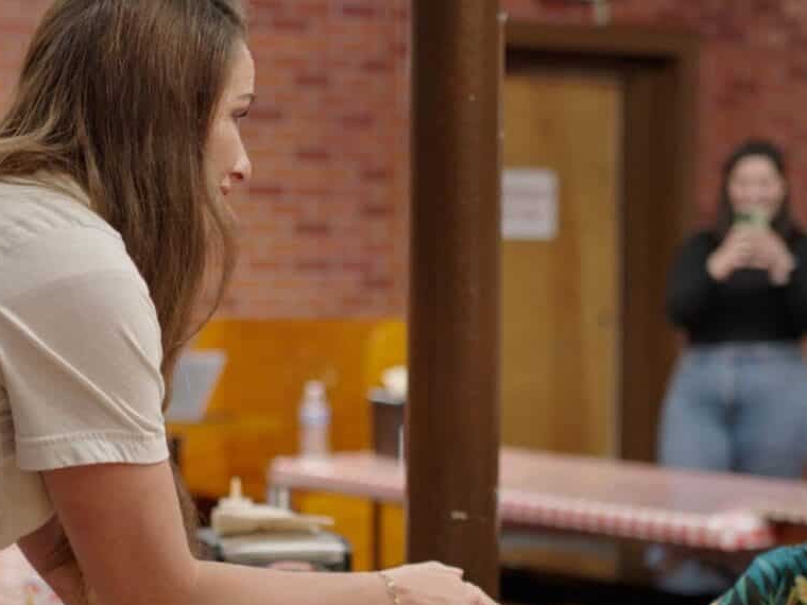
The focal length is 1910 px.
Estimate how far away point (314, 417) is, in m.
6.730
